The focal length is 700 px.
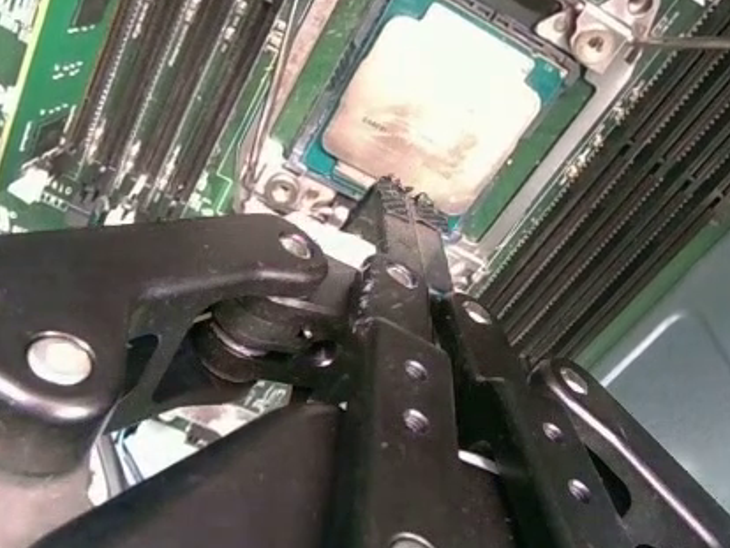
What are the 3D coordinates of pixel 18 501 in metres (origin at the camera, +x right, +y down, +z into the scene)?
(-0.032, 0.021, 0.063)

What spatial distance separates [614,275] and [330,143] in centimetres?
9.1

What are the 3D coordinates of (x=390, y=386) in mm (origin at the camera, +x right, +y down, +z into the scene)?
(3, 14, 86)

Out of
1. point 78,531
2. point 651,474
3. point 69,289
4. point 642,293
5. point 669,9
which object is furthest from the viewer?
point 642,293

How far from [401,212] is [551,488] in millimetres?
83

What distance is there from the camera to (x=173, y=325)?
9.3cm

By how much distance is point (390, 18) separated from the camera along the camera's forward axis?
159 millimetres

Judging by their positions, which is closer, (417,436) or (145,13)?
(417,436)

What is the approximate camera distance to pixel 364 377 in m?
0.086

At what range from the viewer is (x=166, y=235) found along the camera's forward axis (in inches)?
3.81

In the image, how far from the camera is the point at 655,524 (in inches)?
4.01

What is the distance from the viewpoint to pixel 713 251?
198 millimetres

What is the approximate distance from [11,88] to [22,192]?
0.029 m

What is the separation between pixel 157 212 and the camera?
7.24 inches

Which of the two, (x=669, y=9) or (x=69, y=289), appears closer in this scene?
(x=69, y=289)

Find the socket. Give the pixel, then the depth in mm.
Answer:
(311, 62), 171 mm

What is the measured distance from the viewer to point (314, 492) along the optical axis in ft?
0.239

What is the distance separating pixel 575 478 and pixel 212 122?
0.425ft
